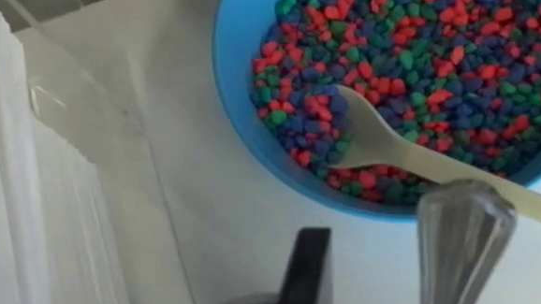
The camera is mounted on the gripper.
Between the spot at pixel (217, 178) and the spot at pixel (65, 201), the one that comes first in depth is the spot at pixel (65, 201).
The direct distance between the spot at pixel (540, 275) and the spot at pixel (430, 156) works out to 9.2 cm.
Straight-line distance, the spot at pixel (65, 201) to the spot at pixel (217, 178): 8.4 cm.
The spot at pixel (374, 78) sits 33.3 cm from the camera.
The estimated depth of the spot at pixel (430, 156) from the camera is 27.9 cm.
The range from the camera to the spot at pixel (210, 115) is 38.7 cm.
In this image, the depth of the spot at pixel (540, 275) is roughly 31.2 cm.
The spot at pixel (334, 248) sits 34.3 cm from the camera.
